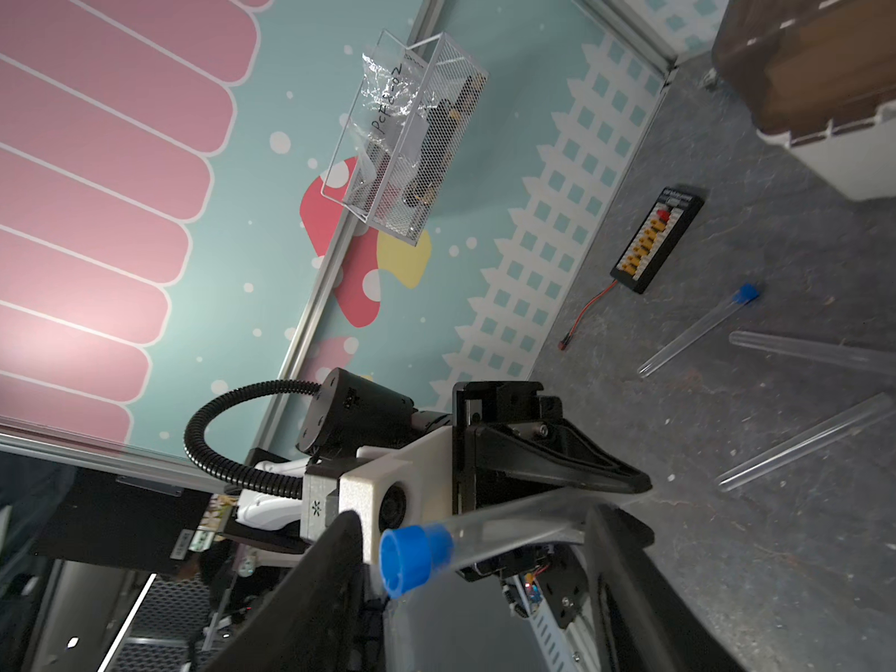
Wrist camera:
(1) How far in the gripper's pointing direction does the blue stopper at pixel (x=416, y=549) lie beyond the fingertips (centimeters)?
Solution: 1.0 cm
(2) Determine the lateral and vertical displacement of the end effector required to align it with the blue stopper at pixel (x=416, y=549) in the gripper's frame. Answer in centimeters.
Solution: Left 1.7 cm / down 1.9 cm
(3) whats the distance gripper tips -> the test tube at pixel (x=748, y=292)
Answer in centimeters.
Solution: 44.2 cm
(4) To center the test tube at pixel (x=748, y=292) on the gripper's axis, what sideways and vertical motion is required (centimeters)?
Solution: Right 29.9 cm / down 6.4 cm
